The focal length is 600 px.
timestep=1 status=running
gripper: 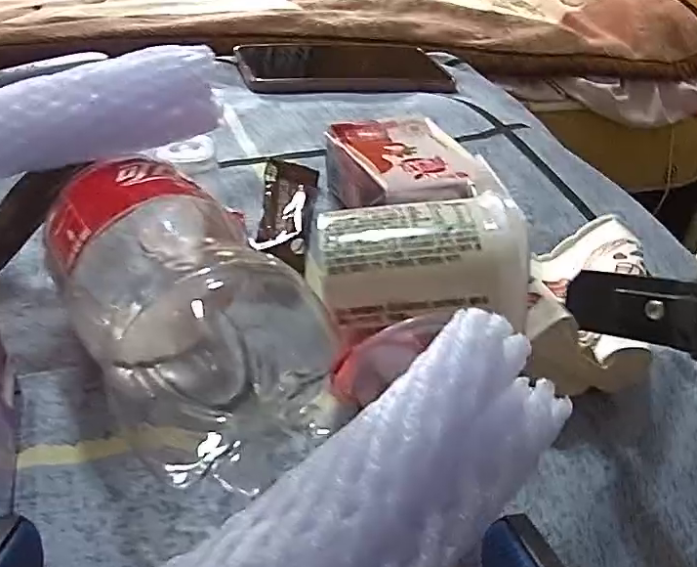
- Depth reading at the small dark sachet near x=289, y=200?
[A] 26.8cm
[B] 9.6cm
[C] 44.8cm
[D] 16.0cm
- A
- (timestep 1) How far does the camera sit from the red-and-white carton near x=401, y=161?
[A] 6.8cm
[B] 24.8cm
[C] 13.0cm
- B
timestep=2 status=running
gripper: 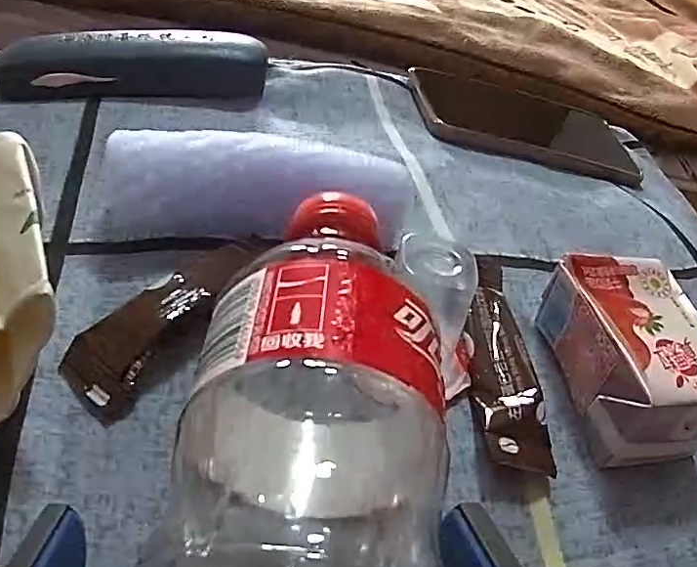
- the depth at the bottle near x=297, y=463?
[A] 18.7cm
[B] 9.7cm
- B
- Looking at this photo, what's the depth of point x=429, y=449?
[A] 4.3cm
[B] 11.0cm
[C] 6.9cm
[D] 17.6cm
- B
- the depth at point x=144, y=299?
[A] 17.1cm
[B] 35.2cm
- A
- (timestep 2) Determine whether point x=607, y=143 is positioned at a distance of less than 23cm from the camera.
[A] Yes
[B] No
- B
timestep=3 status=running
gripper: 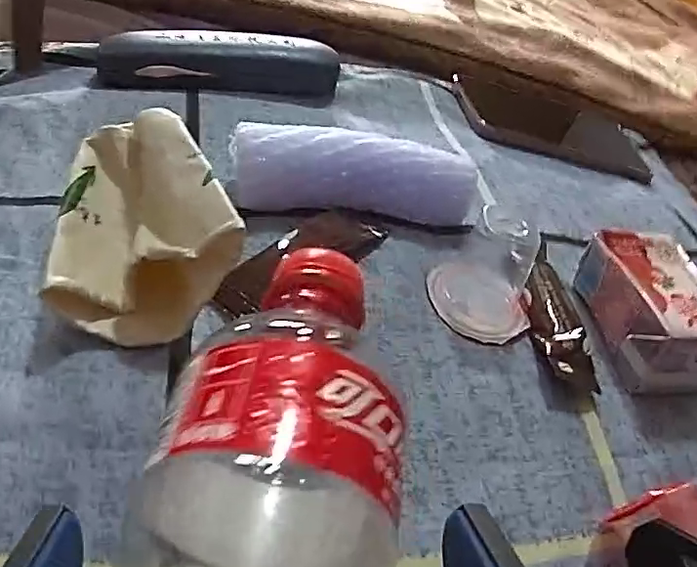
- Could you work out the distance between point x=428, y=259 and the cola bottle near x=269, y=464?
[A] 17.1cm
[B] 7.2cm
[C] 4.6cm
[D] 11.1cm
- A
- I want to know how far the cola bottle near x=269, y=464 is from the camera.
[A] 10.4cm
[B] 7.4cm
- A
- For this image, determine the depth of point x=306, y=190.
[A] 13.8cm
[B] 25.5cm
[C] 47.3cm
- B
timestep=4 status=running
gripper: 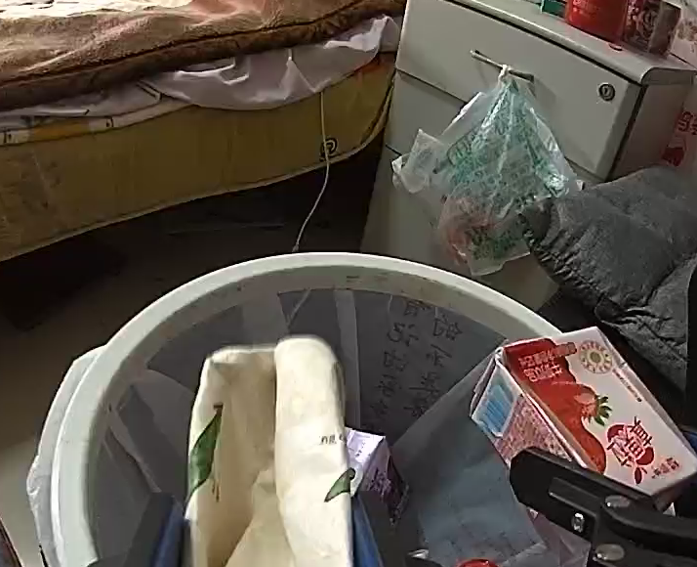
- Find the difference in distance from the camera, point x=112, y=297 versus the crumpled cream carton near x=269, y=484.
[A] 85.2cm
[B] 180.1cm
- A
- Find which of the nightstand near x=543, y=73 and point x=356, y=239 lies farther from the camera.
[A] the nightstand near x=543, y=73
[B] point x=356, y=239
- B
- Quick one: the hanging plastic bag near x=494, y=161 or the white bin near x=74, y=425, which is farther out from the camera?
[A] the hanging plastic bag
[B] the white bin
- A
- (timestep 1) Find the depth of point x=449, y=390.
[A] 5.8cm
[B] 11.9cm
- B
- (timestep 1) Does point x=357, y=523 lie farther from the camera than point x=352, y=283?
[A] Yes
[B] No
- B
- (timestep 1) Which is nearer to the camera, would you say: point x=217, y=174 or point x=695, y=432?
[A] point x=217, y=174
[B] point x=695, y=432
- B
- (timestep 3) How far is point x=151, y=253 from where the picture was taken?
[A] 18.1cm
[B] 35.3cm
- A
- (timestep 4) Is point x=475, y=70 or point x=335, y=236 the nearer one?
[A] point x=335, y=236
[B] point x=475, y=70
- B
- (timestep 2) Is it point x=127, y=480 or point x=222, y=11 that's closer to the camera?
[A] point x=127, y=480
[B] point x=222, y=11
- A
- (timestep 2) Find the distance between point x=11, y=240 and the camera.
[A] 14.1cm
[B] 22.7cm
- A
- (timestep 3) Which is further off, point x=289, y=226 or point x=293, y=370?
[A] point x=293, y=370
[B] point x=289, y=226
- B
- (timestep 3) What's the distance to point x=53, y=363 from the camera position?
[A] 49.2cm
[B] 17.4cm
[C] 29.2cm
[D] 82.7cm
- B
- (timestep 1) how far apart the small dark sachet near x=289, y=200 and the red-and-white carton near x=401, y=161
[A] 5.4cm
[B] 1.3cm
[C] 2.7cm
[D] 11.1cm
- A
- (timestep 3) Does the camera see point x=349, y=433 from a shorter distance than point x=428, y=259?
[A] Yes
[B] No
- A
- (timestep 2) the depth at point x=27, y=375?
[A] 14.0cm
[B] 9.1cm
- A
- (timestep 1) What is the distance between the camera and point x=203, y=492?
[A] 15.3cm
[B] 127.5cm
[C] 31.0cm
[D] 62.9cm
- A
